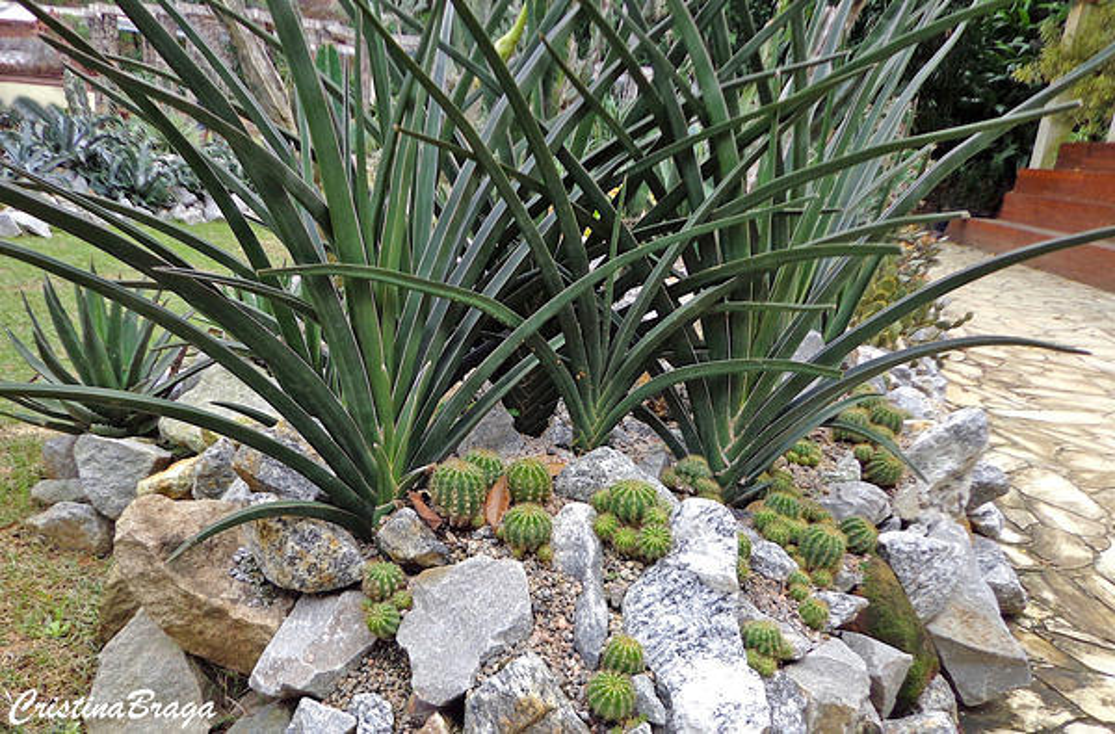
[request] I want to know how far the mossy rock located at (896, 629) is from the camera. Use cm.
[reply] ~195.2 cm
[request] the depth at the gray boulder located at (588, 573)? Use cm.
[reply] ~169.2 cm
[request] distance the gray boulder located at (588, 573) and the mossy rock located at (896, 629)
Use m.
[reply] ~0.732 m
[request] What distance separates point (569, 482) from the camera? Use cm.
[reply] ~188.4 cm
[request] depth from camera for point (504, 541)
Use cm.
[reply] ~175.0 cm
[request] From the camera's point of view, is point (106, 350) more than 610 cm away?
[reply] Nope
